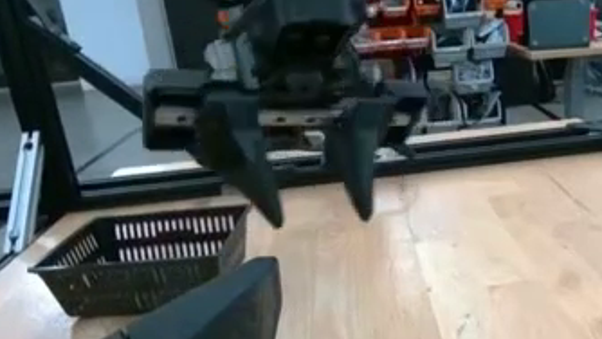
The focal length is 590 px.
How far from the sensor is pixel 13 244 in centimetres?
69.7

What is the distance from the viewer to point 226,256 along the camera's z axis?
1.607 feet

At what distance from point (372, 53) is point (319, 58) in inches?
78.31

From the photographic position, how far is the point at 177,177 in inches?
32.17

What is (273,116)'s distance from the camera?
385mm

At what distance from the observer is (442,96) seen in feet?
7.77

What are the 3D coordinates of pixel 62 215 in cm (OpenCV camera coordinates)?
(-29.0, 5.8, 78.6)

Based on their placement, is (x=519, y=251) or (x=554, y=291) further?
(x=519, y=251)

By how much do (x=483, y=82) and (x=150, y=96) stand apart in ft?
6.83

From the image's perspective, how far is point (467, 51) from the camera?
2190mm

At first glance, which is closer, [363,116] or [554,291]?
[363,116]

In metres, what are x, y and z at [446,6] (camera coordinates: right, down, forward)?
(0.558, -0.625, 2.175)

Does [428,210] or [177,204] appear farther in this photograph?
[177,204]

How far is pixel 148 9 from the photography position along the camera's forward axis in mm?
5248

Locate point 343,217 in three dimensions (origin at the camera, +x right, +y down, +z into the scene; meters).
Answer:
(0.049, 0.053, 0.645)

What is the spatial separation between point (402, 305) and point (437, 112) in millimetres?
2054

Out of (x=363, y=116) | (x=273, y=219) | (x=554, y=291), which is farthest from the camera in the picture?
(x=554, y=291)

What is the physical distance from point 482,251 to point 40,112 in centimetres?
54.6

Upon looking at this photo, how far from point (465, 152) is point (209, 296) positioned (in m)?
0.69

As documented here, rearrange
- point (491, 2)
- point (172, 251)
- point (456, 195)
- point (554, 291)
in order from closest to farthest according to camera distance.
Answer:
point (554, 291) → point (172, 251) → point (456, 195) → point (491, 2)

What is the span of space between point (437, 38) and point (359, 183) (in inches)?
79.40

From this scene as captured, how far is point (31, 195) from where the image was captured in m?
0.73

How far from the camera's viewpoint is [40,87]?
0.75 m
